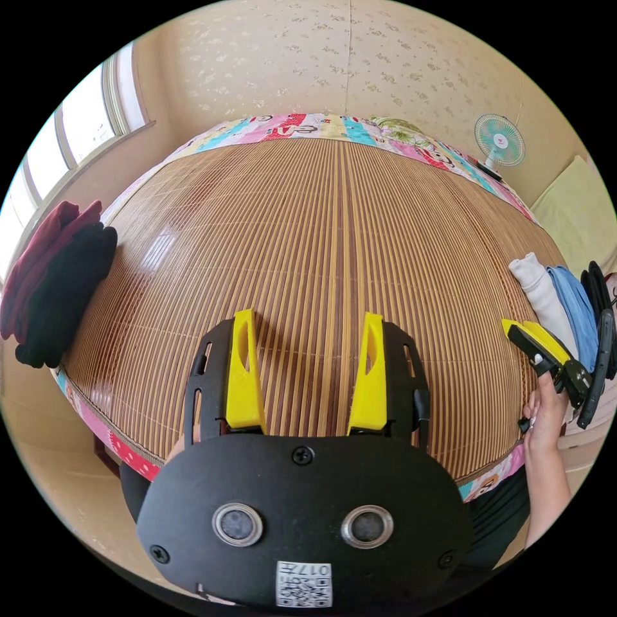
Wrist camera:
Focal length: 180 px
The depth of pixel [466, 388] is 14.9 centimeters.
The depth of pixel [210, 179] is 33.8 centimeters.
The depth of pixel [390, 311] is 18.9 centimeters.
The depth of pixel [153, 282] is 20.4 centimeters.
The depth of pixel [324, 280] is 20.4 centimeters.
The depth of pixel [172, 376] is 14.9 centimeters.
